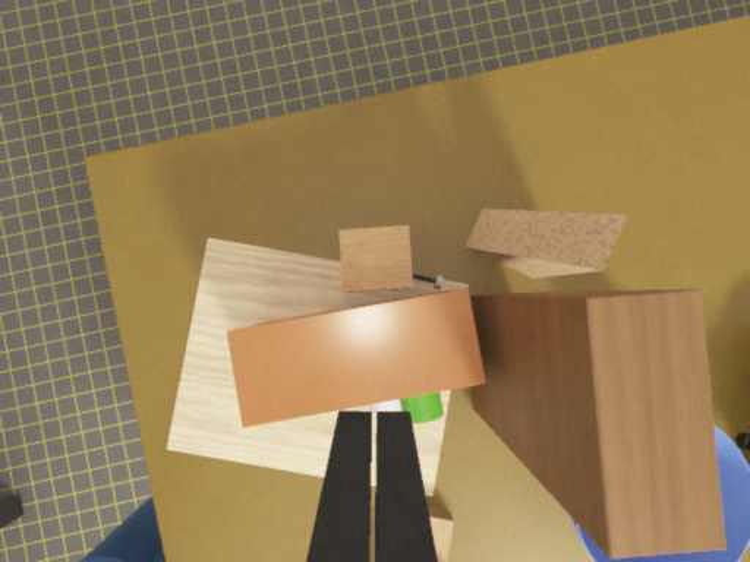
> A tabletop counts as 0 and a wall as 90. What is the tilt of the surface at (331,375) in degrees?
0
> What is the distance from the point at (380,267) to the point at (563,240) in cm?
16.0
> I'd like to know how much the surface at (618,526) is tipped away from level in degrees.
0
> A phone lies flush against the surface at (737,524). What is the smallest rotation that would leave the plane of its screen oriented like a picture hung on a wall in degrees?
11
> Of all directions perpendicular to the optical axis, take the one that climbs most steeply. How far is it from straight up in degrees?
88
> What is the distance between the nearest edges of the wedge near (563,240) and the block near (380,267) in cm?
6.2
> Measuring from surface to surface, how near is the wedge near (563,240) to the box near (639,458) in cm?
2.3
